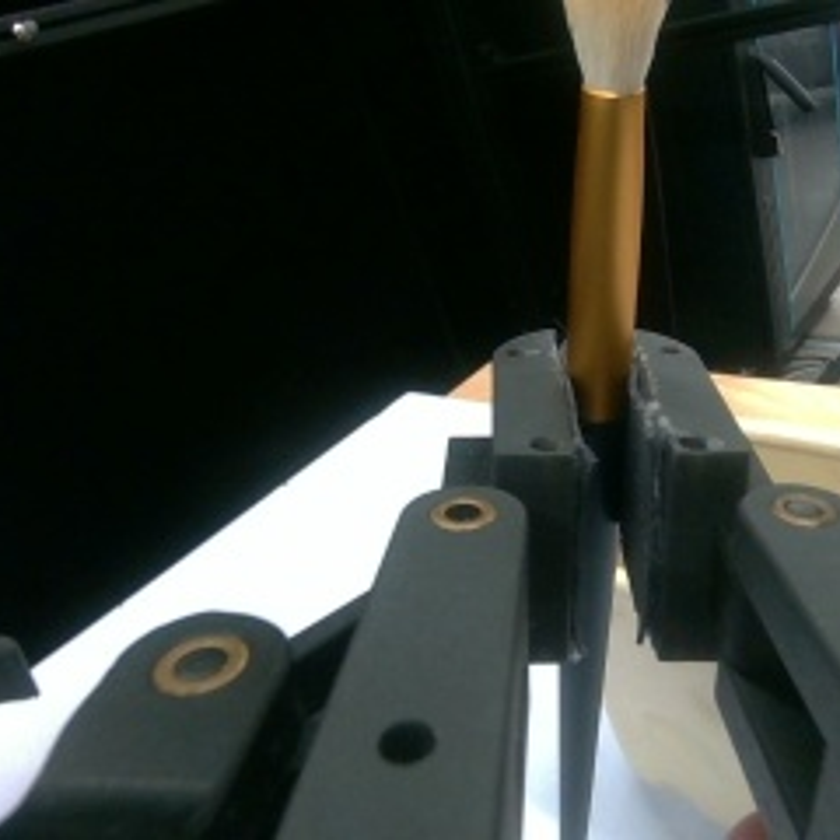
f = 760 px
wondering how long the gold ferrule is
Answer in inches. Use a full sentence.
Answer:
The estimate for the length of the gold ferrule is 1.7 inches.
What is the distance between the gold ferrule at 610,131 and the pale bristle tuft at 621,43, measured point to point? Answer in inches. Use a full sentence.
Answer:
Taking depth into account, the gold ferrule at 610,131 and the pale bristle tuft at 621,43 are 0.4 inches apart.
